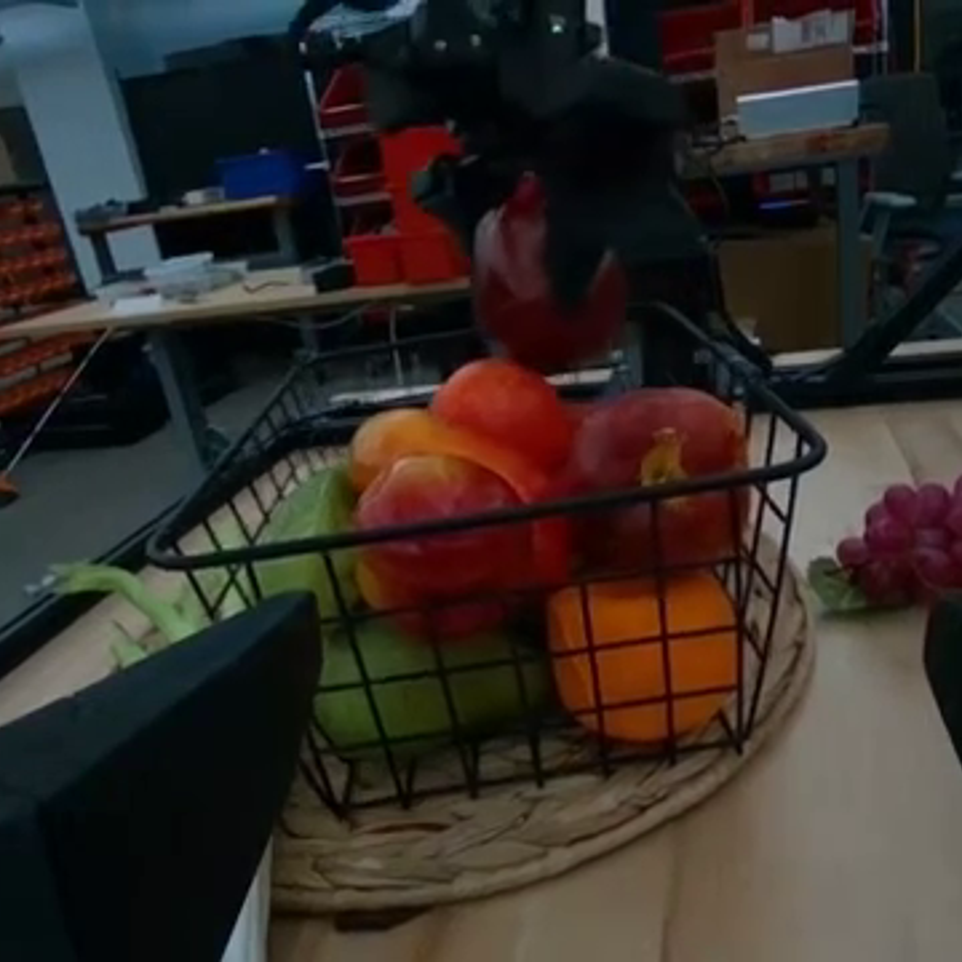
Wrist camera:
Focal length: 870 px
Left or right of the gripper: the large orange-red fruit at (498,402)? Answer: left
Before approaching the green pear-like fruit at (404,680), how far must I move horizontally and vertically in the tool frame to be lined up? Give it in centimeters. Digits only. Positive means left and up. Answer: [+6.7, -11.4]
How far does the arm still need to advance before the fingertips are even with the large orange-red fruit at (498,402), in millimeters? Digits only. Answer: 250
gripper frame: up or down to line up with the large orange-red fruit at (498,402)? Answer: down
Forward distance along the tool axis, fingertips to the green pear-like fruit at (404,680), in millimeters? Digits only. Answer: 170
